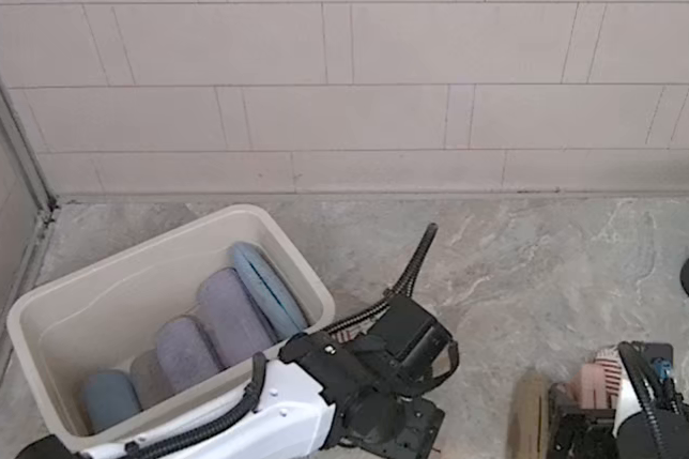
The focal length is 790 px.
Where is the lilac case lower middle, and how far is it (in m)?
(184, 353), 0.952 m
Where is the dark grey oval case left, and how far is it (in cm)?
(150, 378), 97.3 cm
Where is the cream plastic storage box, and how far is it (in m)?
(95, 319), 0.915 m
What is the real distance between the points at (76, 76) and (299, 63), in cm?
30.7
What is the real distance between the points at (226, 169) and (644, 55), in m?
0.64
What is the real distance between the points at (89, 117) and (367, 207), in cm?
42.9
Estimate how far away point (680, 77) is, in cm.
110.4
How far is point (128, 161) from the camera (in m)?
1.22
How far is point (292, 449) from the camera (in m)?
0.57
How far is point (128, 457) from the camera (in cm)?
46.9
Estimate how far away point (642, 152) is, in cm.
120.8
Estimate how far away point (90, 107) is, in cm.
113.6
